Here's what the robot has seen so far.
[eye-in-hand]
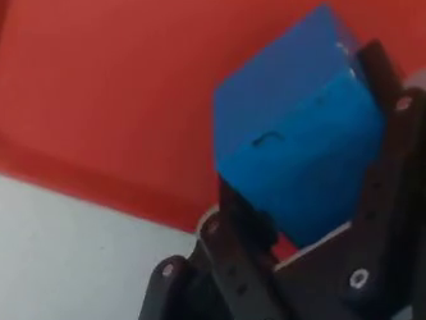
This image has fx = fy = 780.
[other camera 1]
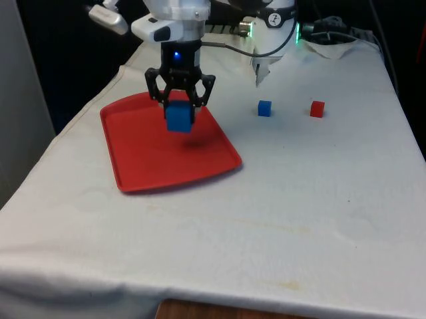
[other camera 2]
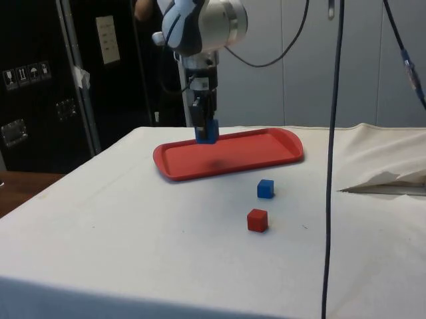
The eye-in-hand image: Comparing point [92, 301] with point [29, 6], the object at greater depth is point [92, 301].
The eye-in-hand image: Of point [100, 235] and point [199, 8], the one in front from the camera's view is point [199, 8].
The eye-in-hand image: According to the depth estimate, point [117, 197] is 35.3cm from the camera.
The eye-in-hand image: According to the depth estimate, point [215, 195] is 36.2cm from the camera.
